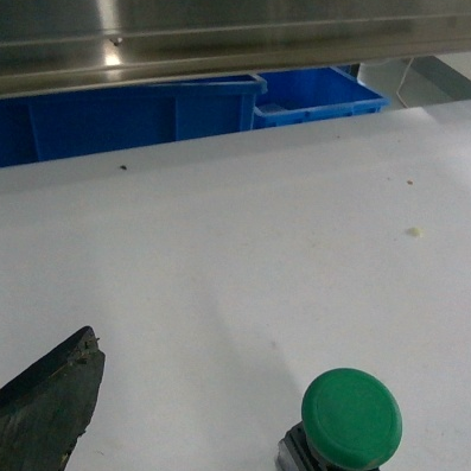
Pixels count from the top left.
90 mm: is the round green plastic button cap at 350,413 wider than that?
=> no
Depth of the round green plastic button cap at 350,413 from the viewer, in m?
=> about 0.179 m
